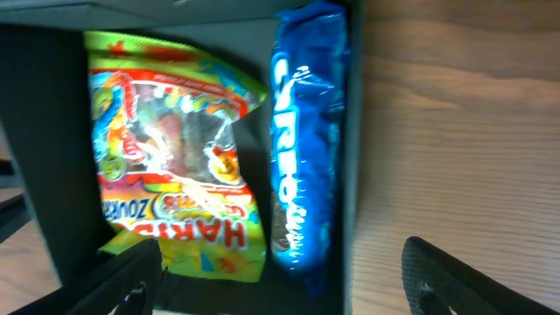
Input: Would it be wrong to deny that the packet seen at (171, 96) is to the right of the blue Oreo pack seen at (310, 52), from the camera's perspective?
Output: No.
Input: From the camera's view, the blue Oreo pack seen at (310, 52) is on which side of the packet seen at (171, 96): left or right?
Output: Right.
